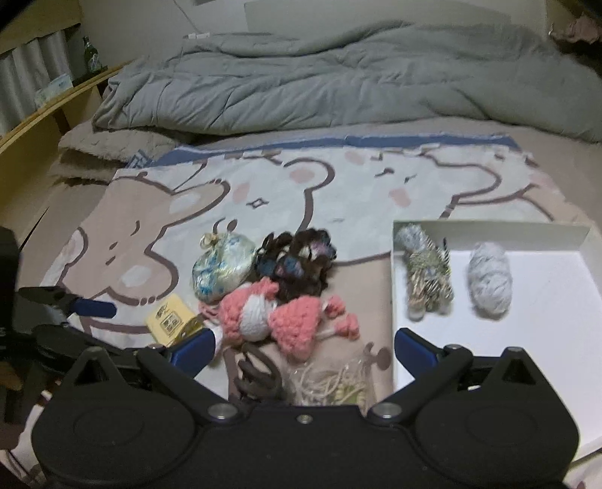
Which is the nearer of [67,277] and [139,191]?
[67,277]

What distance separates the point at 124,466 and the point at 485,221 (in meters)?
0.360

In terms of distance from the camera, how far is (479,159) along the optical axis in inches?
17.22

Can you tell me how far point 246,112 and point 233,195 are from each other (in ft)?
1.055

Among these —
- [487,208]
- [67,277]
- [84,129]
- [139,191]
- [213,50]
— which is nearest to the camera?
[487,208]

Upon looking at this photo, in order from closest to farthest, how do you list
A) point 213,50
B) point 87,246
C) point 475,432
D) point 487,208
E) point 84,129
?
1. point 475,432
2. point 487,208
3. point 87,246
4. point 84,129
5. point 213,50

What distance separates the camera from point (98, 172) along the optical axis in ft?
2.043

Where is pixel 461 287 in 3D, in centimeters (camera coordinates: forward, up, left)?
(28.0, -2.8, -17.3)

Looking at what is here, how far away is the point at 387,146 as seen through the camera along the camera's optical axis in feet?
1.678

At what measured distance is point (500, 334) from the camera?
234mm

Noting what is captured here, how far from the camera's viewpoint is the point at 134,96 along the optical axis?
556 millimetres

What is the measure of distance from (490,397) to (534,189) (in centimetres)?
48.3

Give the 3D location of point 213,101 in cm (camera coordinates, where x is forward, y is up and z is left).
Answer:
(61.1, 41.6, 24.4)

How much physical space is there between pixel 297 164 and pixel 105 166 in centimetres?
57.8

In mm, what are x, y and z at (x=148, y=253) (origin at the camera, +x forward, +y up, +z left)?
(402, 14, 257)

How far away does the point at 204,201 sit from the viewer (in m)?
0.465

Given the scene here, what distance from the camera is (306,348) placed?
0.782 feet

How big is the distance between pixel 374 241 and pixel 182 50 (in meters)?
0.937

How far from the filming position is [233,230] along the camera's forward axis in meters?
0.399

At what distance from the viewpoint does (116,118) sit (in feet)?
1.827

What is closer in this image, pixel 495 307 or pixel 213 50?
pixel 495 307

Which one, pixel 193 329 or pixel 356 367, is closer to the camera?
pixel 356 367

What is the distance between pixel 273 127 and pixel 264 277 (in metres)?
0.519
